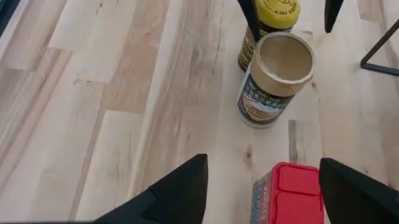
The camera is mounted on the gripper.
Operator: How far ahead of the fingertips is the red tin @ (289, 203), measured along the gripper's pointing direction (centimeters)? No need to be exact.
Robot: About 9 centimeters
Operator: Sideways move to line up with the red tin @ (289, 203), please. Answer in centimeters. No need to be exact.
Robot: 3 centimeters right
